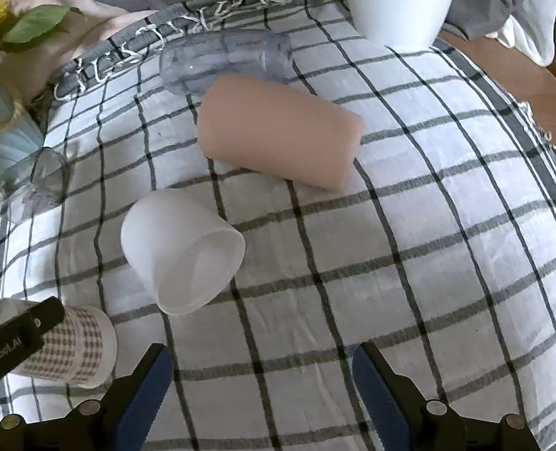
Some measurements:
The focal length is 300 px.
* **lens-to-point at (114, 351) distance:** 19.5 cm.
* **the point at (371, 324) z distance from camera:** 18.0 cm.
* **farther of the point at (136, 417) and the point at (328, 293):** The point at (328, 293).
* **the point at (380, 322) z distance from camera:** 17.9 cm.
* **depth at the point at (177, 383):** 18.0 cm.
* **the point at (143, 293) range from camera:** 21.3 cm.
* **measured distance the point at (328, 293) to the point at (143, 293):** 14.0 cm.
